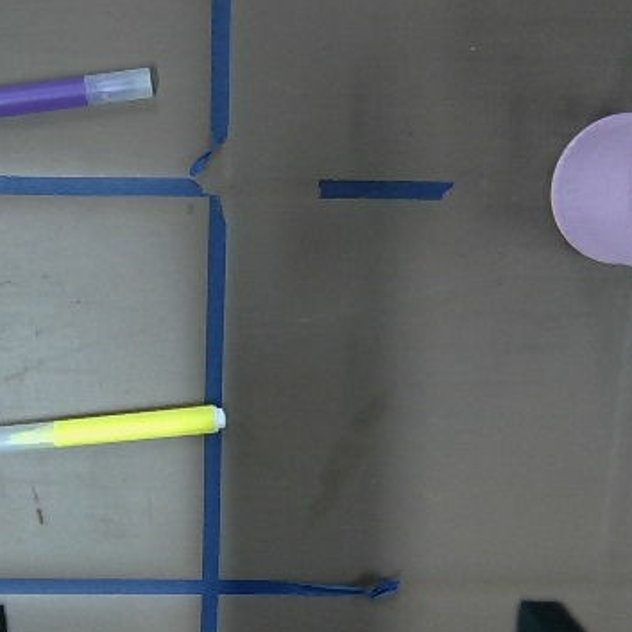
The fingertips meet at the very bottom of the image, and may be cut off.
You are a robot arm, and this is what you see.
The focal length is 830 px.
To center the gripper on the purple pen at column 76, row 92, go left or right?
That's left.
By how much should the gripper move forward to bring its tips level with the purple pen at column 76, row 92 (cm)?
That'd be 29.5 cm.
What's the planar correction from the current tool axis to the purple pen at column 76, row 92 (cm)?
Shift 7.9 cm left and 14.6 cm up.
